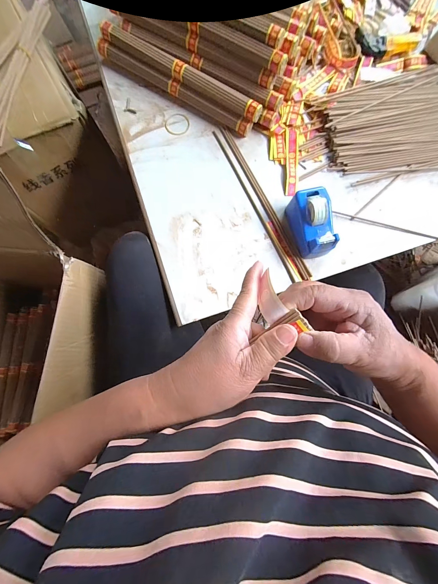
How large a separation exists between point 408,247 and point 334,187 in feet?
0.53

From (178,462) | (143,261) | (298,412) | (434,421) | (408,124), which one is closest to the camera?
(178,462)

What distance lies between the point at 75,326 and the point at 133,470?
33.9cm

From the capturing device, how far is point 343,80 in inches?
18.67

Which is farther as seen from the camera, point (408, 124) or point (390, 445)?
point (408, 124)

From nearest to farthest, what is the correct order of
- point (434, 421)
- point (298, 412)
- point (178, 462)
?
point (178, 462) < point (298, 412) < point (434, 421)

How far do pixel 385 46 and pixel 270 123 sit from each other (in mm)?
284

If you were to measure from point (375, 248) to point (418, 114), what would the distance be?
28.1 centimetres

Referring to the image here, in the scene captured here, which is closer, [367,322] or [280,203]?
[367,322]

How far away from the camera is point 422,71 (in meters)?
0.50

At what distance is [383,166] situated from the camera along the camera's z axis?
0.44 m

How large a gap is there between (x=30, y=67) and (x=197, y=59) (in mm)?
352

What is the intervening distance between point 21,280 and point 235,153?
649 millimetres

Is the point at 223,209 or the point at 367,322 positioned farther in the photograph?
the point at 223,209

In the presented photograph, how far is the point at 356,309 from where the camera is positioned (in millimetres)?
192

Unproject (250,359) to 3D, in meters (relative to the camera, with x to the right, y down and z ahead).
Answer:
(0.023, 0.050, 0.185)

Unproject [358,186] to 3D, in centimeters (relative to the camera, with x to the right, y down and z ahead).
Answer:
(24.8, -18.8, 44.5)

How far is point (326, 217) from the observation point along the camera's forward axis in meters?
0.38

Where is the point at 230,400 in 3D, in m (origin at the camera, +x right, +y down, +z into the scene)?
(0.008, 0.077, 0.177)

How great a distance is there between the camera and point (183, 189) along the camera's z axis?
1.428 feet

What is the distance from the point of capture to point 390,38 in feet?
1.57

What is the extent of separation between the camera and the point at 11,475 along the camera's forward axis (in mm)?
190

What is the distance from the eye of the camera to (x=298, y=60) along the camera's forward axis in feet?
1.42
